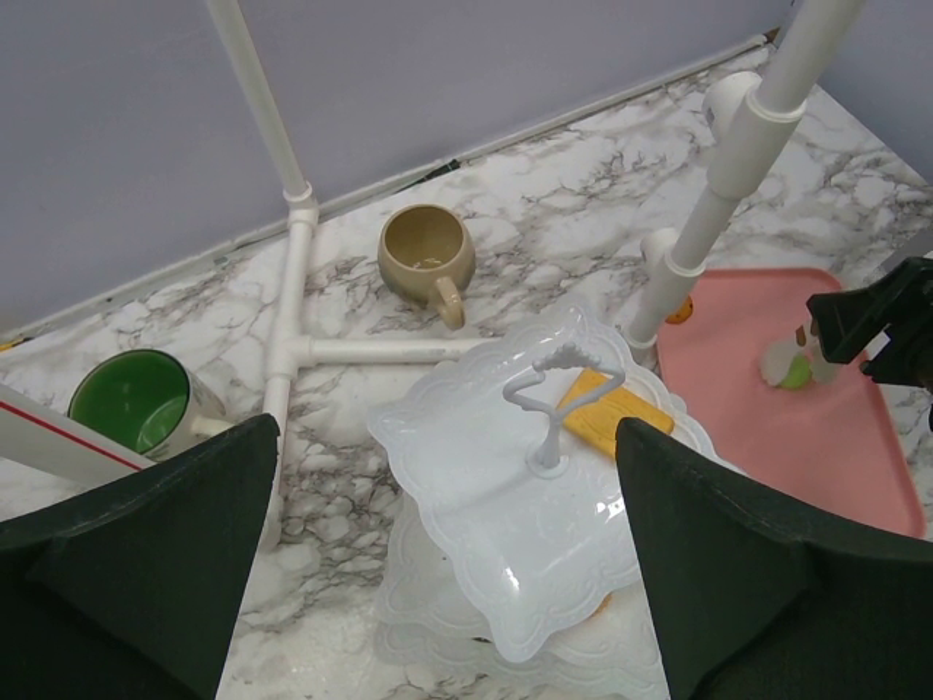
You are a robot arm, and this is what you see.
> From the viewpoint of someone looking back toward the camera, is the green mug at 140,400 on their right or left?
right
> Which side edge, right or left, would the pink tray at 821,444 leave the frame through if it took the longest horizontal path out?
left
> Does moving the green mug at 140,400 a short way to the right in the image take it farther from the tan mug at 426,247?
no
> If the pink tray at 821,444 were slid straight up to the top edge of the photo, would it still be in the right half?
yes
